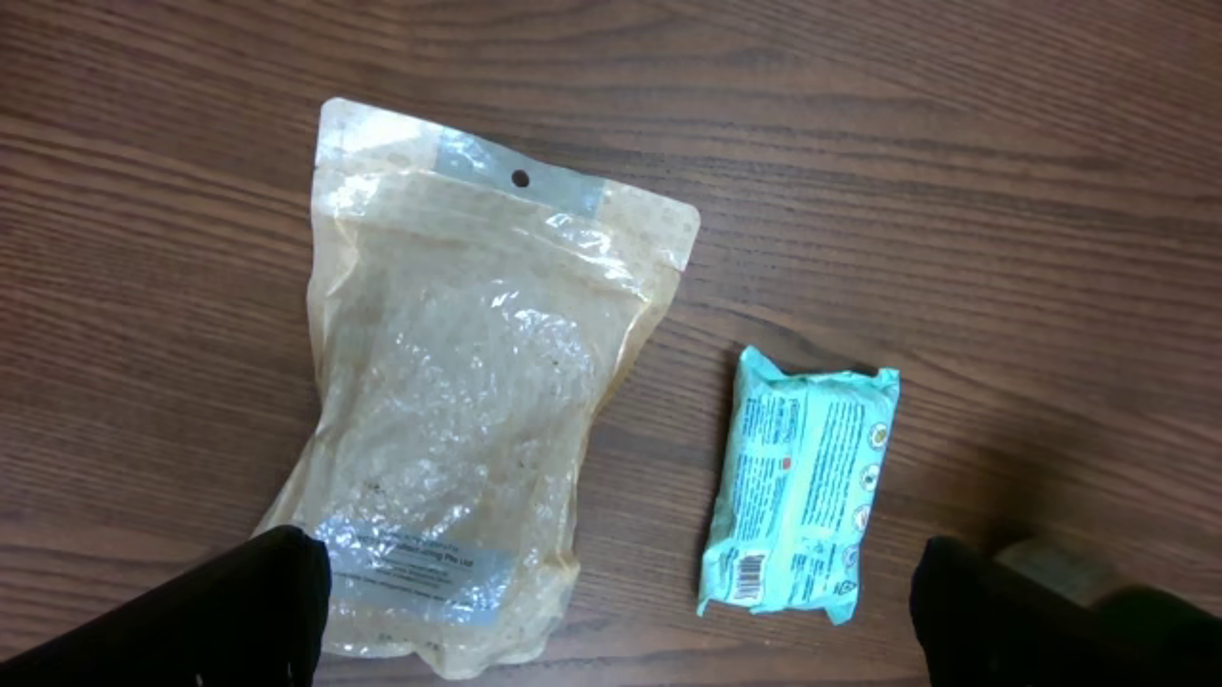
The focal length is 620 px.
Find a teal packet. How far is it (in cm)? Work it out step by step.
Pixel: (812, 418)
Endpoints: (776, 610), (819, 375)
Size in the image = sqrt((819 - 776)^2 + (610 - 375)^2) = 239 px
Physical size: about 11.5 cm
Distance from the camera = focal length * physical size / size in the image = 620 * 11.5 / 239 = 29.8 cm
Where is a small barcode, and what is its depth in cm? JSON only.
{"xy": [749, 588], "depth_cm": 28.9}
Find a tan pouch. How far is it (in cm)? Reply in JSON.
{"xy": [503, 260], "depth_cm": 25.0}
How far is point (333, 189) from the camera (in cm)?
24.5
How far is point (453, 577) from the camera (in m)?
0.251
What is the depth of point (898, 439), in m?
0.311
